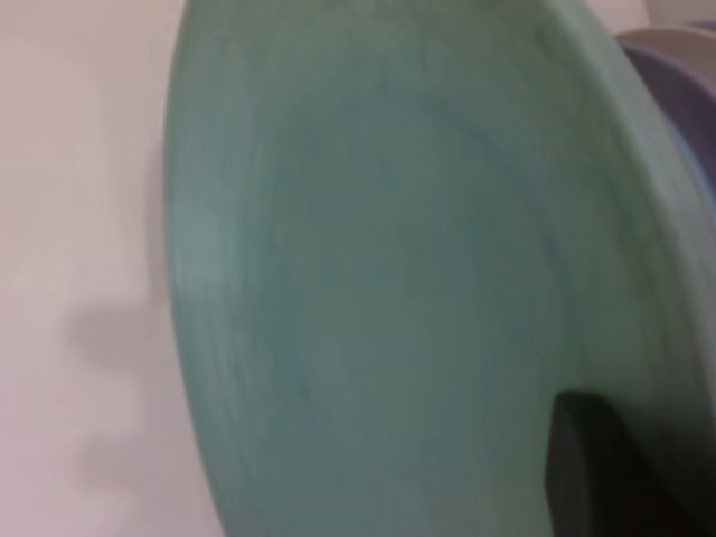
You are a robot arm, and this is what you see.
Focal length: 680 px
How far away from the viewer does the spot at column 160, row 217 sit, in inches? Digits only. 14.4
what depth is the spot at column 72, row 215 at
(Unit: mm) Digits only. 350
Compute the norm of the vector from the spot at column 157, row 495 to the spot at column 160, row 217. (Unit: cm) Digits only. 14.6
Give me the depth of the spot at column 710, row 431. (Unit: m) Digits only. 0.097
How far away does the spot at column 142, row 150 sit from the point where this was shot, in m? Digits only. 0.365
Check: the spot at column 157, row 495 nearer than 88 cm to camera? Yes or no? yes
